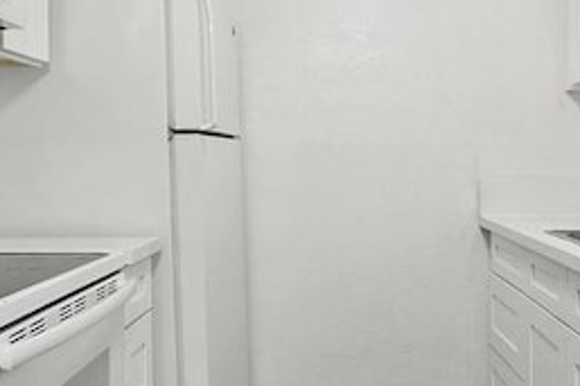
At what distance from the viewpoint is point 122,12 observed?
7.33 feet

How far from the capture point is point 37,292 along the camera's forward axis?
55.6 inches

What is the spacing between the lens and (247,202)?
9.81 feet

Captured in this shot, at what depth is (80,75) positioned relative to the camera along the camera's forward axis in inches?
88.8

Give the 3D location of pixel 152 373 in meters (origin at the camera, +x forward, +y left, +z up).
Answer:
(2.26, 0.39, -0.52)

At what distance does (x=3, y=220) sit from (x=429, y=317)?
1584 millimetres

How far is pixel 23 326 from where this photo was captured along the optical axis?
1.35 meters

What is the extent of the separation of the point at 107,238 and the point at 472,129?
1456 millimetres

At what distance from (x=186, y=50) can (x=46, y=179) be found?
1.83ft

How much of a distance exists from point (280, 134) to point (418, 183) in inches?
22.7

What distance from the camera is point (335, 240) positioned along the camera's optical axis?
9.76 ft

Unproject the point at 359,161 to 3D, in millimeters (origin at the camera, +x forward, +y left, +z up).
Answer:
(2953, -283, 126)

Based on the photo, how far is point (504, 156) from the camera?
9.48 feet

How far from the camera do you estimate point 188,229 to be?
2261 millimetres

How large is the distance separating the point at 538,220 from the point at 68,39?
1.72 m

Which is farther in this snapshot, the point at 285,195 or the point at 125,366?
the point at 285,195

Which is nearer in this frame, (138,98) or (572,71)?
(138,98)

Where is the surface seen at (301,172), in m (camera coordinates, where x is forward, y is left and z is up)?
(2.97, -0.05, 0.08)

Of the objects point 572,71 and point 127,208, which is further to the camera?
point 572,71

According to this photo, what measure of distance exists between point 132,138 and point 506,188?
1.43 m

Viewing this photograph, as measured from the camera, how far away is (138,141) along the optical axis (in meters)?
2.24
